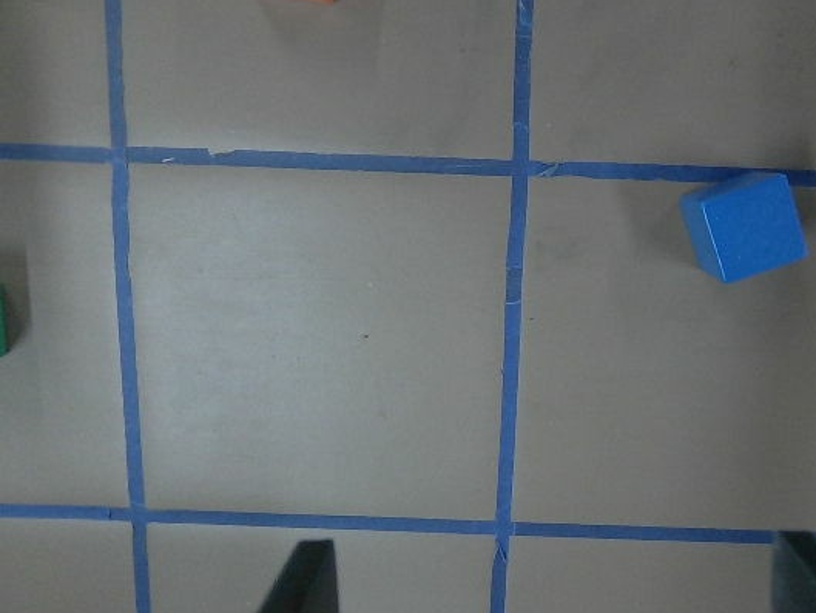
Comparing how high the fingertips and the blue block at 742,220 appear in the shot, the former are lower.
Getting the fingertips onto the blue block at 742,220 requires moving 122 mm right, 72 mm up and 244 mm forward.
